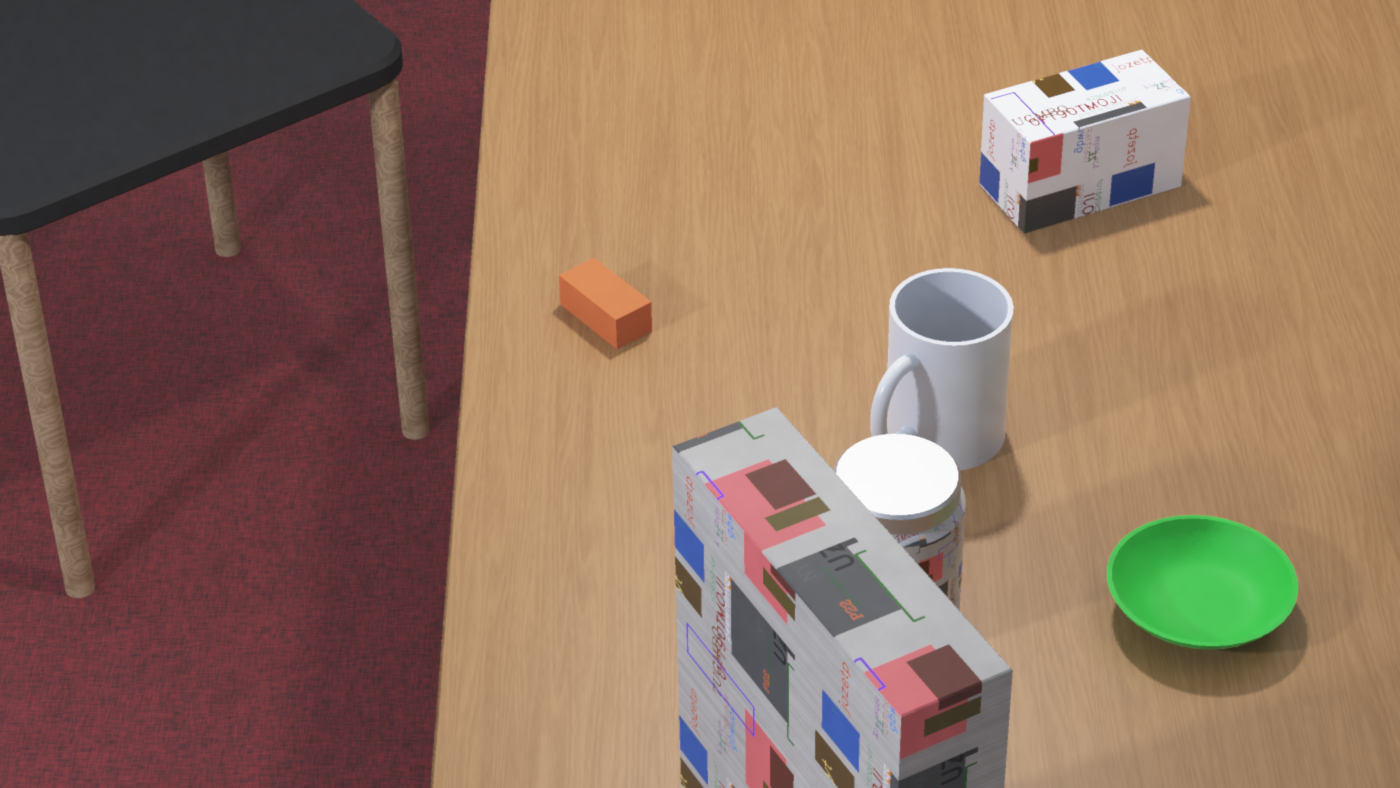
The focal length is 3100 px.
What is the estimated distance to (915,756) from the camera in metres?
1.318

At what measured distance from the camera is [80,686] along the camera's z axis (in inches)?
112.66

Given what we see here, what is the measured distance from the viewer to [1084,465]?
6.235 feet

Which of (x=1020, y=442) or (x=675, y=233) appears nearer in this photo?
(x=1020, y=442)

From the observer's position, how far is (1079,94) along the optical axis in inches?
81.60

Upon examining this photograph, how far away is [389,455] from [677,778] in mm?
1437

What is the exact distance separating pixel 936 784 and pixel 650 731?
0.418 m

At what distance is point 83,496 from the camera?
3063 mm

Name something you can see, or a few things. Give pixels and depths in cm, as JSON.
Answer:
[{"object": "mug", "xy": [947, 364], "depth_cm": 184.3}, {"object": "bowl", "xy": [1202, 581], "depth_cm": 181.5}]

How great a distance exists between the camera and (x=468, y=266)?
3339 mm

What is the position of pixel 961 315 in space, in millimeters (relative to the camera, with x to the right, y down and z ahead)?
(161, -48, 1908)

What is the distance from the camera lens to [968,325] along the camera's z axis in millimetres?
1911

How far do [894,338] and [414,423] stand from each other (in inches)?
51.69

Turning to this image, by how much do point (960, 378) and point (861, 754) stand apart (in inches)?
21.07

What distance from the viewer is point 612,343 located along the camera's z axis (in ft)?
6.542

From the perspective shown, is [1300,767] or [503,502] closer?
[1300,767]

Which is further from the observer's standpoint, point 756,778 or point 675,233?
point 675,233

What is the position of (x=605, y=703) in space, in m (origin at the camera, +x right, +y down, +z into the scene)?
(-0.053, 0.175, 1.751)
